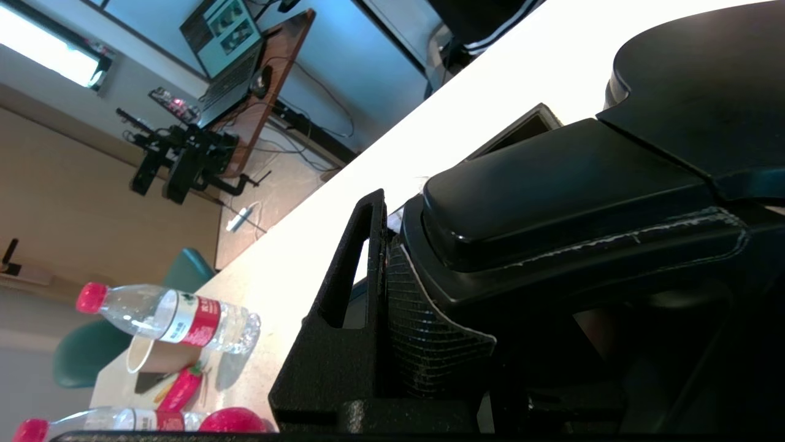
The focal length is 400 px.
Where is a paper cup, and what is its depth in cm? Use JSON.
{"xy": [154, 356], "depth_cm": 56.2}
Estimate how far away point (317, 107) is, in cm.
172.4
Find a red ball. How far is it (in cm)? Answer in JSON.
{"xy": [235, 419], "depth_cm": 43.6}
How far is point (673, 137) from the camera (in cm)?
7.3
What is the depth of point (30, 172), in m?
2.203
